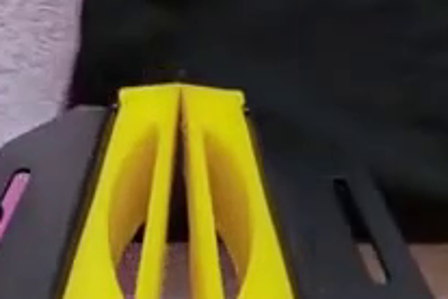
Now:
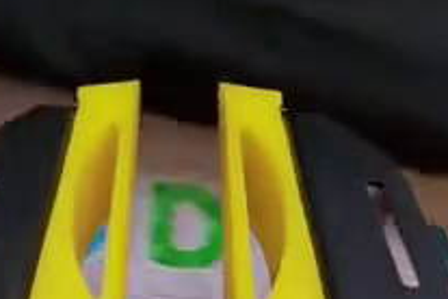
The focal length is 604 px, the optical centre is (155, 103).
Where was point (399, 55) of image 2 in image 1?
out of view
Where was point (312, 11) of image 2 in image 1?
out of view
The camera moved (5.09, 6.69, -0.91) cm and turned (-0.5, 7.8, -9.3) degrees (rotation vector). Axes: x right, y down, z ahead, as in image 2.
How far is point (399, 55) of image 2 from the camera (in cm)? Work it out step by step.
In image 1: out of view, so can't triangulate
Depth by eye: about 26.6 cm
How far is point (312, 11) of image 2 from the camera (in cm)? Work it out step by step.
In image 1: out of view, so can't triangulate
Depth by eye: about 25.6 cm
